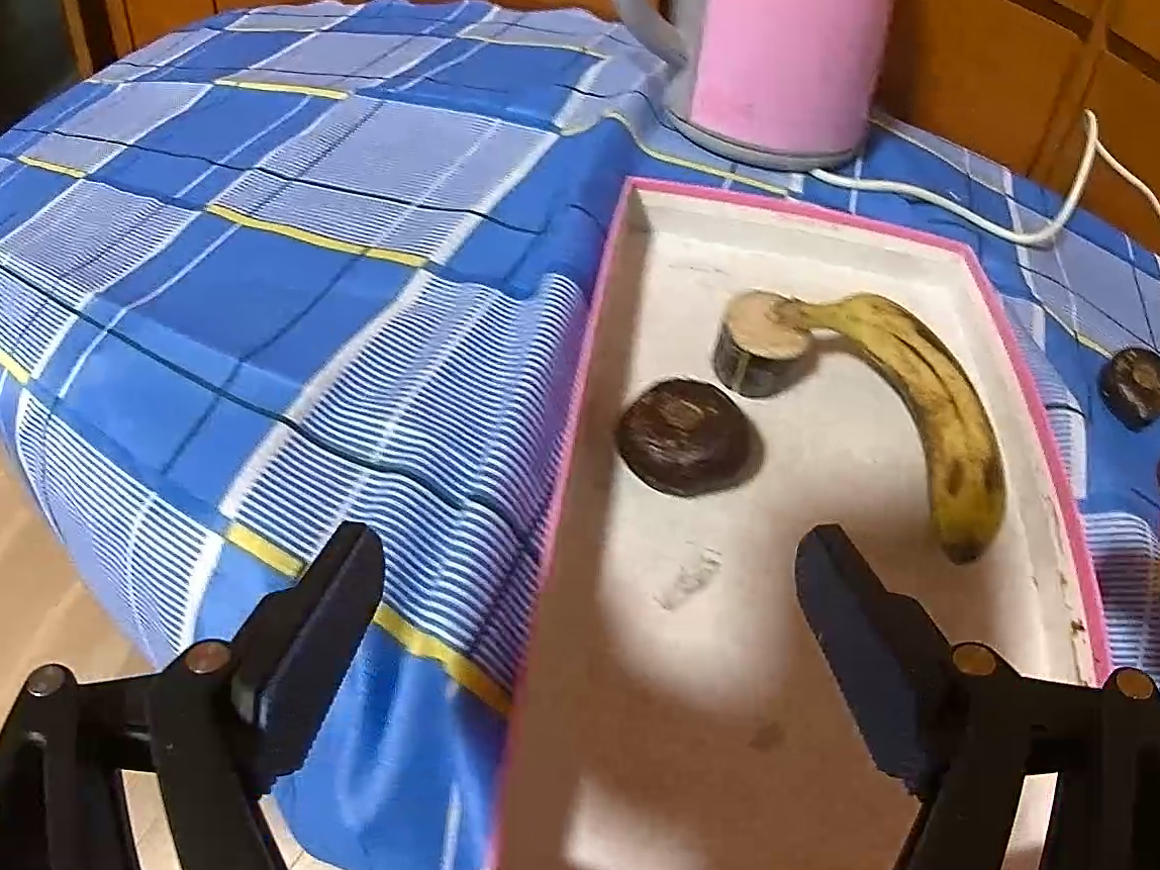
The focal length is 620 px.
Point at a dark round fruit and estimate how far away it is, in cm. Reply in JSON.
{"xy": [685, 437], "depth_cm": 19.3}
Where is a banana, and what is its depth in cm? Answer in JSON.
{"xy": [887, 335], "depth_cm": 22.4}
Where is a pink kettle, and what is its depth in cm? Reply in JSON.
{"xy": [770, 43], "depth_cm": 31.0}
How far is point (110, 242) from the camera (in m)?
0.290
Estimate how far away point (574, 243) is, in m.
0.267
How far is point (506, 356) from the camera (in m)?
0.238
